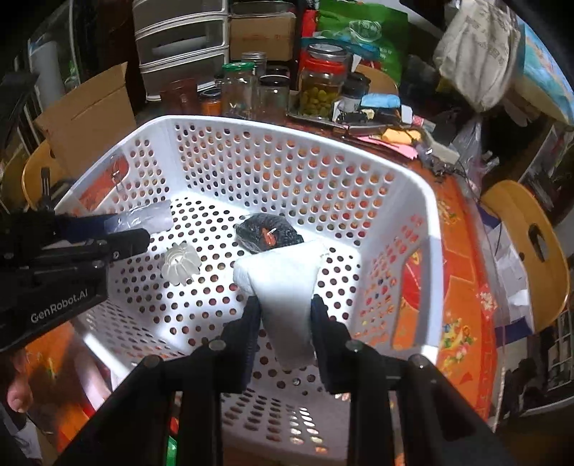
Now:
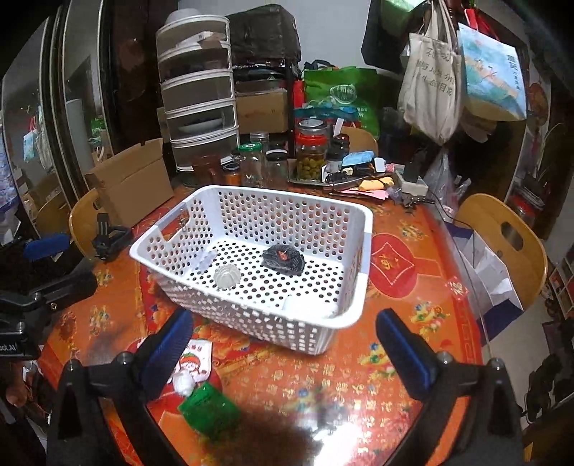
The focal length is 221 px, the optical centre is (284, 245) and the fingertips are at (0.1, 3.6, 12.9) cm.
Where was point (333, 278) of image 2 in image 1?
[345, 276]
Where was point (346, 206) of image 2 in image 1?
[389, 169]
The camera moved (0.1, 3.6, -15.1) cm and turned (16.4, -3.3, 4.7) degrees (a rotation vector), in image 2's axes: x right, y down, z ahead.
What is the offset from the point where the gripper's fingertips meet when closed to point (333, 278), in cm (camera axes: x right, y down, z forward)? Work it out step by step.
Same point in image 1: (345, 276)
Lens distortion: small
Without the rotation = (345, 276) rotated by (-16.4, 3.3, -4.7) degrees = (370, 340)
Parallax in y = 340 - 278 = 62 px
Pixels from centre = 340 - 245 = 95 px
Depth = (focal length × move down - pixels from centre × move ahead) / parallax = (221 × 3.6 - 95 × (-15.1)) / 62 = (795.6 - (-1434.5)) / 62 = 2230.1 / 62 = 36.0 cm
Right of the camera ≈ 8.2 cm
Down from the camera ≈ 5.4 cm
Offset = (right, down, depth) - fingertips = (8.2, 5.4, 36.0) - (0.1, 3.6, 12.9) = (8.1, 1.8, 23.1) cm
Is that point where the fingertips would close? no
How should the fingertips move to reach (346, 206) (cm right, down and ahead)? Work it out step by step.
Same point in image 1: (389, 169)
Lens distortion: too large to triangulate
Depth ≈ 32.3 cm
Right of the camera ≈ 9.4 cm
Down from the camera ≈ -6.0 cm
Offset = (right, down, depth) - fingertips = (9.4, -6.0, 32.3) - (0.1, 3.6, 12.9) = (9.3, -9.6, 19.4) cm
Is that point where the fingertips would close? no
